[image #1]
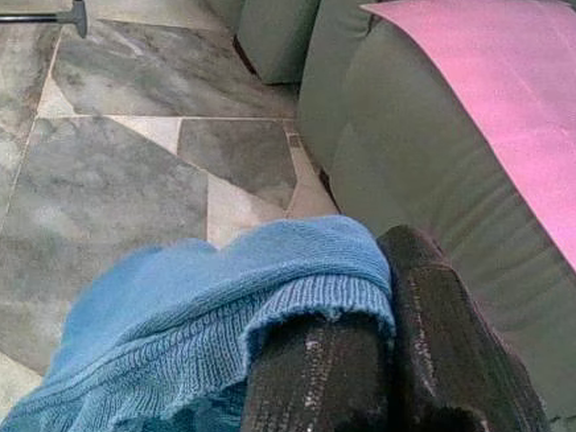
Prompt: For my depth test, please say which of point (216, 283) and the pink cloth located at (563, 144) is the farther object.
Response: The pink cloth located at (563, 144).

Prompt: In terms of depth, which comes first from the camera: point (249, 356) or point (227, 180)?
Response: Point (249, 356).

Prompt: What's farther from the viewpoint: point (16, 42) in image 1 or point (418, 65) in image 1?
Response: Point (16, 42) in image 1.

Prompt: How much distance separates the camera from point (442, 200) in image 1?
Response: 27.7in.

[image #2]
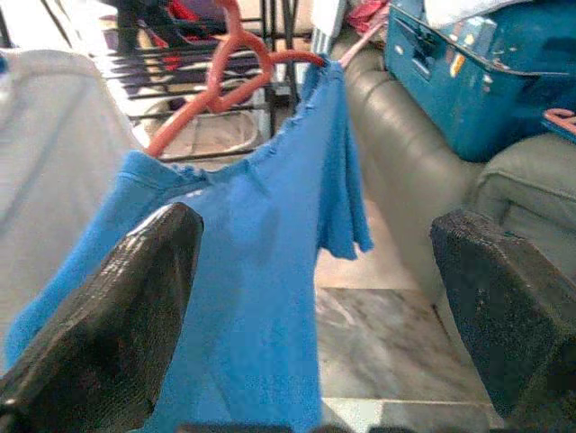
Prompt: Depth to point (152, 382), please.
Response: 2.8in.

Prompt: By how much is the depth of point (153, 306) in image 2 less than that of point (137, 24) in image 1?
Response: 45.7in.

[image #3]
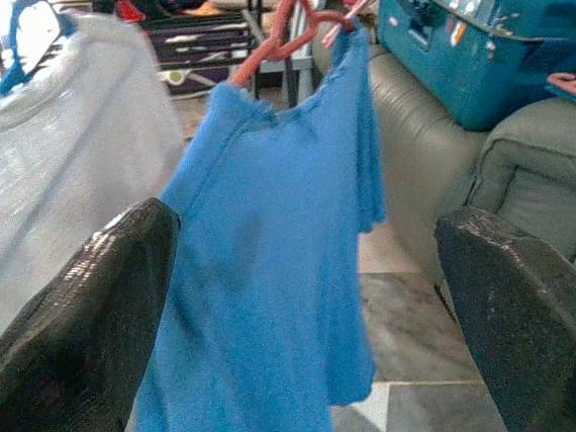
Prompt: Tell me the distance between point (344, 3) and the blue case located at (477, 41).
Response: 33.0in.

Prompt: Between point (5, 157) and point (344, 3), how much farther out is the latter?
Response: 46.9in.

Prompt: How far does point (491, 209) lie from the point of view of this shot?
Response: 30.0in.

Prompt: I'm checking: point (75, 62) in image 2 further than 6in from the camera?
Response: Yep.

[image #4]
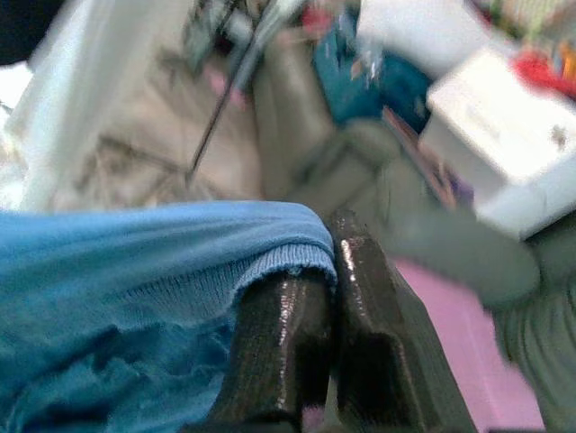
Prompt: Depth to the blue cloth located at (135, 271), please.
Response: 3.2in.

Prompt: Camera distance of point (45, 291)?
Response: 3.4in.

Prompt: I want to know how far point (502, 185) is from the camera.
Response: 34.0in.

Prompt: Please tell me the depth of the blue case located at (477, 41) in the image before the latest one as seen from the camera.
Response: 29.3in.

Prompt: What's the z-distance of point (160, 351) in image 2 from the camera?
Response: 2.9in.

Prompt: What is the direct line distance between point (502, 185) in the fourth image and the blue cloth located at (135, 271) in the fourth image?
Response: 37.6in.

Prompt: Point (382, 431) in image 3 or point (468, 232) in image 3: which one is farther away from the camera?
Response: Point (382, 431) in image 3.

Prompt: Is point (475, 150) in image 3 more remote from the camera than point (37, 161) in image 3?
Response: Yep.

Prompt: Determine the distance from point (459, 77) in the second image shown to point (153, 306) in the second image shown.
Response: 30.6in.

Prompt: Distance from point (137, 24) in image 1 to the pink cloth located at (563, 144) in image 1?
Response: 37.6in.

